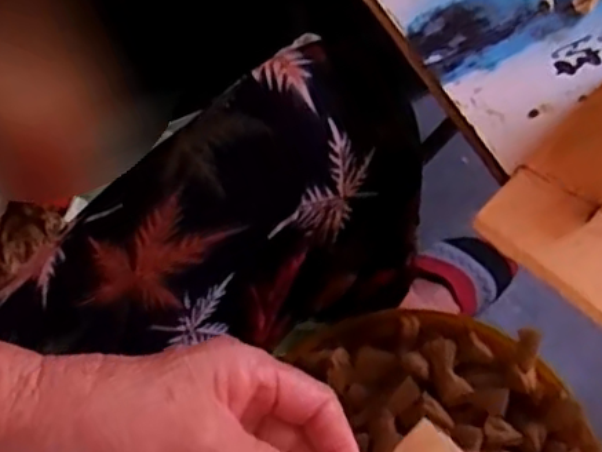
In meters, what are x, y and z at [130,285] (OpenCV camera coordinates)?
(-0.085, 0.030, 0.387)

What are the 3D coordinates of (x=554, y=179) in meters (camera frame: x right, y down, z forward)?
(0.109, -0.020, 0.343)

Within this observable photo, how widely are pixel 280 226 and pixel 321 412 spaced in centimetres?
10.7

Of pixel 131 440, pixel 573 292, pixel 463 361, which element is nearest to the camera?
pixel 131 440

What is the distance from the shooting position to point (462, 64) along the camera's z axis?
0.382 metres

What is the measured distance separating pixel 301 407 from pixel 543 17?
22.4cm

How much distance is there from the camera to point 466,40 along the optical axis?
38.8 cm

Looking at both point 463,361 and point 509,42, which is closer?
point 509,42

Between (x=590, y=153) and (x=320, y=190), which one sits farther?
(x=320, y=190)

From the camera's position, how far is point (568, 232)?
0.335 meters

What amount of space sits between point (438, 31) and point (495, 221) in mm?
108

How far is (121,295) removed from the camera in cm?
38.8

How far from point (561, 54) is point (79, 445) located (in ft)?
0.920

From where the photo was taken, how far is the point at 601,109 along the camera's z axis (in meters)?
0.360

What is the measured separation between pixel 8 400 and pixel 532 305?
0.647 meters

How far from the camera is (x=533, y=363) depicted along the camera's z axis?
1.844 ft

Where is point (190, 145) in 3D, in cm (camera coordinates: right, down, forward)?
(-5.5, -4.0, 39.5)

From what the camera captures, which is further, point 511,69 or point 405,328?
point 405,328

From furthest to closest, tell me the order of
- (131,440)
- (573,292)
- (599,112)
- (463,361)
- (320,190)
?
1. (463,361)
2. (320,190)
3. (599,112)
4. (573,292)
5. (131,440)

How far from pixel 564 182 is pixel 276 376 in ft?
0.489

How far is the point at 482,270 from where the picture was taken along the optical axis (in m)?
0.809

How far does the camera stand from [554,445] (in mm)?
544

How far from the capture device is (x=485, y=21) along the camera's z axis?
391mm
